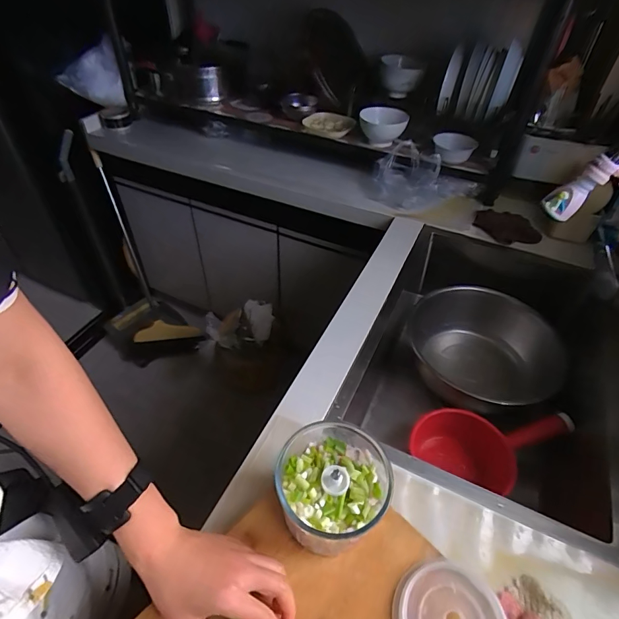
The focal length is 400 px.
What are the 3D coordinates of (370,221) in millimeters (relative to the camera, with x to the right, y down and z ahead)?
(158, -229, 1038)

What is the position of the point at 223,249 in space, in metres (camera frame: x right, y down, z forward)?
(-0.314, -0.220, 1.460)

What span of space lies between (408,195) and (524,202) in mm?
308

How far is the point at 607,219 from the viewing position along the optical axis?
87.2cm

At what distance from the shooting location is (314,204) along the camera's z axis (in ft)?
3.546

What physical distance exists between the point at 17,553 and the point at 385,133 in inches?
41.53

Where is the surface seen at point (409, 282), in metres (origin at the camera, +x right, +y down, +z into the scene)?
(0.269, -0.072, 1.078)

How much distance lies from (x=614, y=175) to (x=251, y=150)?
0.954m

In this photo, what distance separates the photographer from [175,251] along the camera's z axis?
5.199 ft

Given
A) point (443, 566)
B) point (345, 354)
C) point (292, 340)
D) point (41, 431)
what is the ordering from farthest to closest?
1. point (292, 340)
2. point (345, 354)
3. point (443, 566)
4. point (41, 431)

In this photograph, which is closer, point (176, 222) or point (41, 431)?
point (41, 431)

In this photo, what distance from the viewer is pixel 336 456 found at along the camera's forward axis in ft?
1.440

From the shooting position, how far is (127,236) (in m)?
1.550

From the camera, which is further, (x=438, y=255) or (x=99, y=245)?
(x=99, y=245)

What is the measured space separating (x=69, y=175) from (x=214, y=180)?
0.490 m

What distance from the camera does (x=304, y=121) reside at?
45.00 inches

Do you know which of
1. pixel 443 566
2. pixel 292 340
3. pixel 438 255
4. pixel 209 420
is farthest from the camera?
pixel 209 420

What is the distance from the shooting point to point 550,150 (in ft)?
3.219

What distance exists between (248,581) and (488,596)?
0.829 ft

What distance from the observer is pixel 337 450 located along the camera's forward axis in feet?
1.459

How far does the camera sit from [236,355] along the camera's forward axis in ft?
4.384

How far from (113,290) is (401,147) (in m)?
1.205

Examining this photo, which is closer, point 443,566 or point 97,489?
point 97,489
